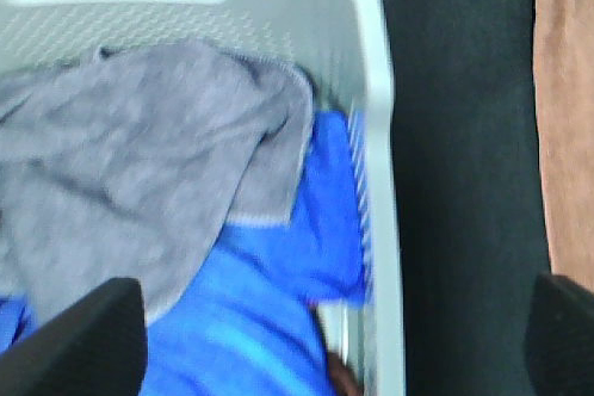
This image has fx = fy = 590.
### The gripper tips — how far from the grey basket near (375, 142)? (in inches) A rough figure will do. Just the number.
5

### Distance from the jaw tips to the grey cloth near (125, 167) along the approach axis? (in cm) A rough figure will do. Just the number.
23

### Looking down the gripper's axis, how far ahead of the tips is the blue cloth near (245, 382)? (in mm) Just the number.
161

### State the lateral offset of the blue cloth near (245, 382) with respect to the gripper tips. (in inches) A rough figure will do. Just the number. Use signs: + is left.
+2

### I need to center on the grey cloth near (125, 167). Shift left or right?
left

